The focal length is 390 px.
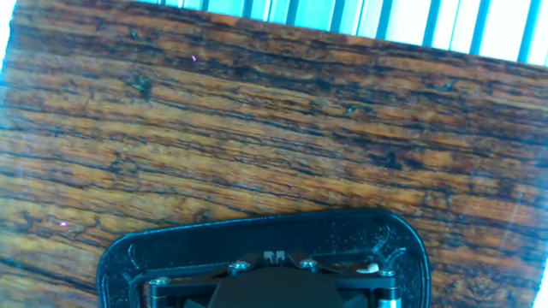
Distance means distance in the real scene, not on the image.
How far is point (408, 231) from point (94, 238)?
28.8 centimetres

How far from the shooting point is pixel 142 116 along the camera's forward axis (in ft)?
1.182

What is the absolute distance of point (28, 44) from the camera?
367 mm

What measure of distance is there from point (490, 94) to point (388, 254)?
161mm

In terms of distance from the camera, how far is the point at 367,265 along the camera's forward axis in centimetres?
33.5

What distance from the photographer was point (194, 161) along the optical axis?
0.357 meters

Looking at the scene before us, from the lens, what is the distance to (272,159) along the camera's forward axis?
1.153 feet

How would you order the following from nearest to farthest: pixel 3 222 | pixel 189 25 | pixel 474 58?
1. pixel 474 58
2. pixel 189 25
3. pixel 3 222

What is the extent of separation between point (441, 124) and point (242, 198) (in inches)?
7.36

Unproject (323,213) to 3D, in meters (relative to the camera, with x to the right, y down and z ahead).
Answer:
(0.040, 0.047, 0.336)

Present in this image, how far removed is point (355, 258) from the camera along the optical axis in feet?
1.084

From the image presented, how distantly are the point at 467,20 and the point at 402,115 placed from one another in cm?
9.5

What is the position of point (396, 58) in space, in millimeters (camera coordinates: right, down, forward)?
(103, -88, 336)

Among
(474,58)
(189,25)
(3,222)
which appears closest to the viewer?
(474,58)

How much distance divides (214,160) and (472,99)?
0.232 m

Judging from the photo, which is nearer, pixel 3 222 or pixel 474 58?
pixel 474 58

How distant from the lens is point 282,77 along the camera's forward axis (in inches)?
13.64

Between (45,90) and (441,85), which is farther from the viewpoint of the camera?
(45,90)

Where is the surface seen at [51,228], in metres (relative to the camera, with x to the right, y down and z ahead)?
(-0.217, 0.066, 0.373)

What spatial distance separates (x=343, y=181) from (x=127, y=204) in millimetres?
203

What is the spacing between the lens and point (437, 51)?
0.332 m

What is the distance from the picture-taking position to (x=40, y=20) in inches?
14.34

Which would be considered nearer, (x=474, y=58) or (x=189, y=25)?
(x=474, y=58)
